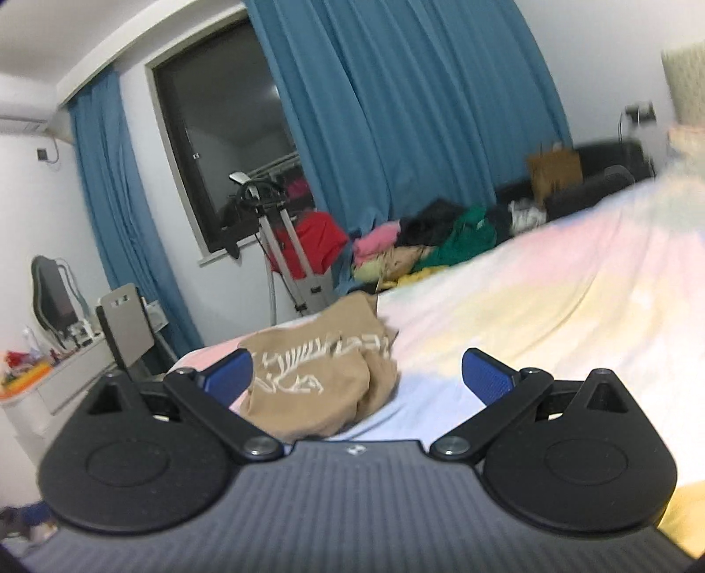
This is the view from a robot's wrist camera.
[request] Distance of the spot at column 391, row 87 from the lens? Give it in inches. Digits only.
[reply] 62.0
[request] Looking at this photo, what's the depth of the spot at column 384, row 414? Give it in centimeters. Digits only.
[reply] 37.4
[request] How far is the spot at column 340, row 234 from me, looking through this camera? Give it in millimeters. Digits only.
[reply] 1459
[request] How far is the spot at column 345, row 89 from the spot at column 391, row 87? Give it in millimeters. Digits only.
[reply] 255
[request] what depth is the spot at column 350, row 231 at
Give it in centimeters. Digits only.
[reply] 170.3
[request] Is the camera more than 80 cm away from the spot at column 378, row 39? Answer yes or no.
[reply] yes
